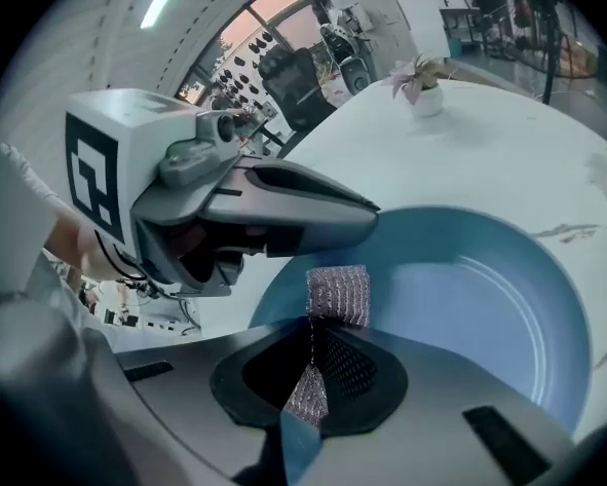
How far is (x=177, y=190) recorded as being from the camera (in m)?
0.081

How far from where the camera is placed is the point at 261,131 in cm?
110.5

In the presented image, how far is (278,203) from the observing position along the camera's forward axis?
0.322 ft

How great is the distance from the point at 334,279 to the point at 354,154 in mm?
196

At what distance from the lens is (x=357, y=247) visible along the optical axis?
0.119m

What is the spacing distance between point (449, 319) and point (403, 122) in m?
0.259

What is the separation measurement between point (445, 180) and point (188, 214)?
0.211 m

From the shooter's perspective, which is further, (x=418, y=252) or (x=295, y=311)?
(x=295, y=311)

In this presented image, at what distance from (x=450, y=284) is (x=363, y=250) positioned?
2.79 inches

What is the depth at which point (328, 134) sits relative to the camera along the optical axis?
0.274m

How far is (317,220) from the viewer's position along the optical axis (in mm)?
99

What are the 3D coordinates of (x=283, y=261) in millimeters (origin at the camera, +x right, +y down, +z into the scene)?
(-25, 24, 197)

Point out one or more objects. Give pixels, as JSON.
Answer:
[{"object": "plate", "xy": [478, 307]}, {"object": "silver mesh scrubber", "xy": [339, 294]}]

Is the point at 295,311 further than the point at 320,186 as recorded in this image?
Yes

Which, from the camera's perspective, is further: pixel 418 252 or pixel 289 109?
pixel 289 109

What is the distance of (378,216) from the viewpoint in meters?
0.106

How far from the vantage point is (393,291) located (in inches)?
4.13

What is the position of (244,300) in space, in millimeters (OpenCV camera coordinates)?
(-85, 82, 209)
